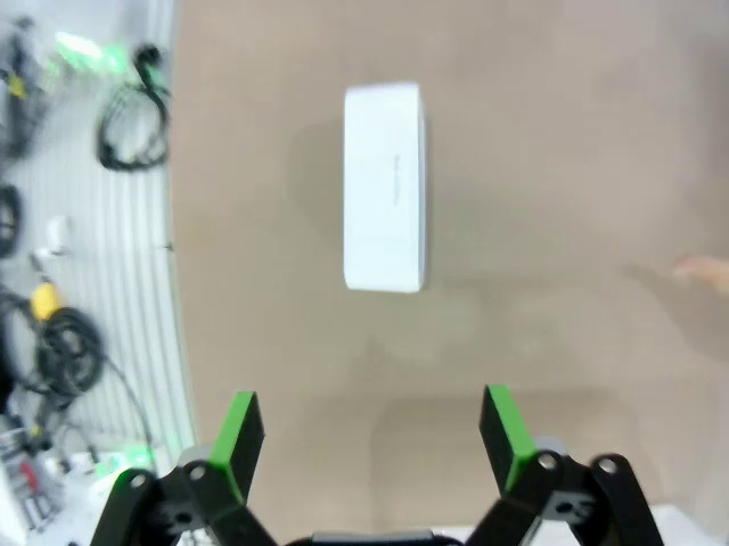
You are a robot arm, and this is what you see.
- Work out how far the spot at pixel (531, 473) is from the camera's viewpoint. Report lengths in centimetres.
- 9.1cm
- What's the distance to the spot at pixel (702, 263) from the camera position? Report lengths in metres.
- 0.268m
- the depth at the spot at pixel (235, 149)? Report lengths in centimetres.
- 34.2cm
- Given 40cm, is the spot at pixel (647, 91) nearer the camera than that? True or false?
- true
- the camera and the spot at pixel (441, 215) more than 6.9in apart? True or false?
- true
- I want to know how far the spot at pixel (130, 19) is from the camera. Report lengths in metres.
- 0.494m
